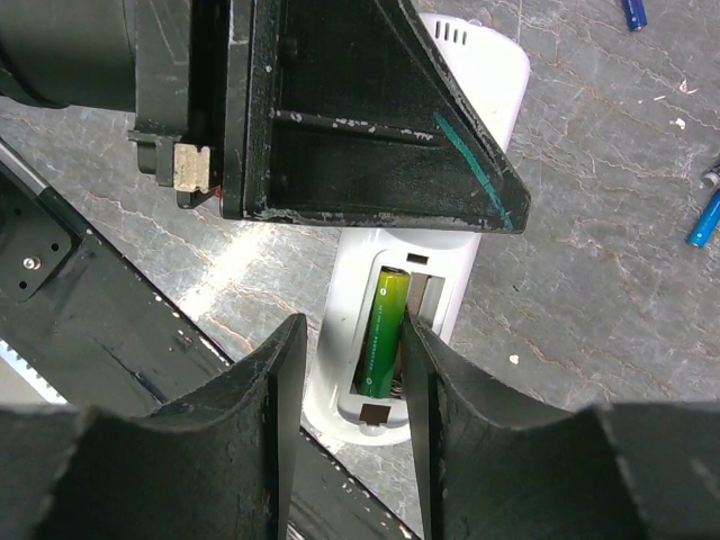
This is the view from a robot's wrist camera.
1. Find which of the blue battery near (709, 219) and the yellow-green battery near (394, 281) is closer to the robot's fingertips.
yellow-green battery
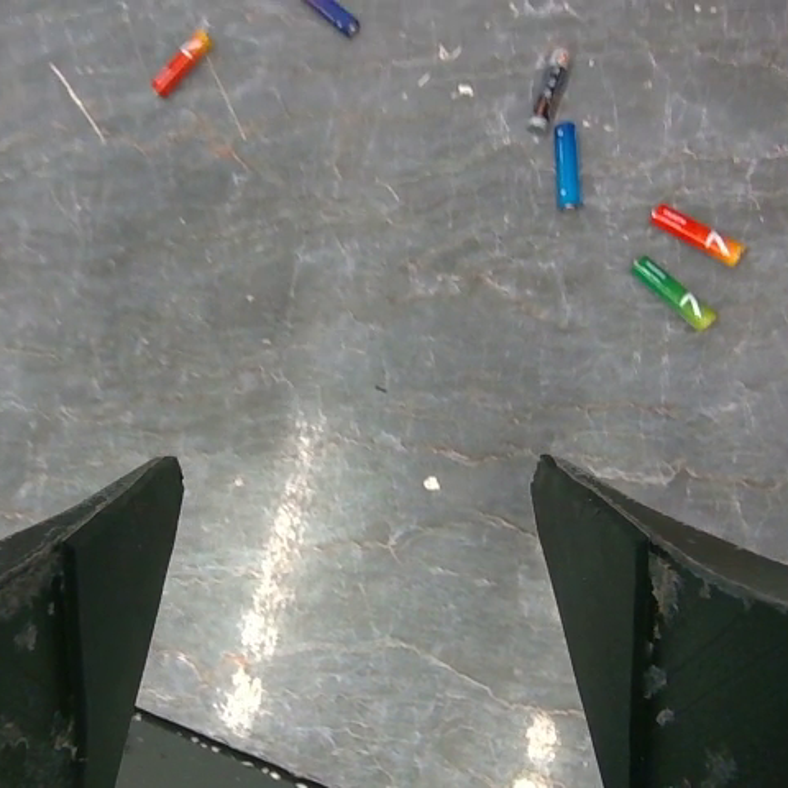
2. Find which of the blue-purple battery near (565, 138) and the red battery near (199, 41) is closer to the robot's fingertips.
blue-purple battery
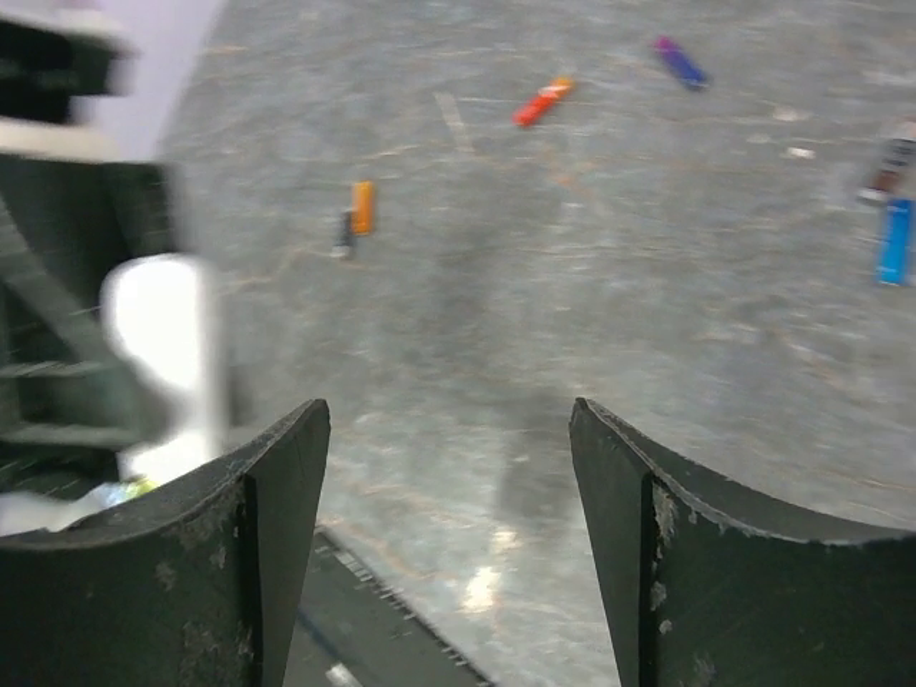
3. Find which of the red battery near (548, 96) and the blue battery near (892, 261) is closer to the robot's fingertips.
blue battery
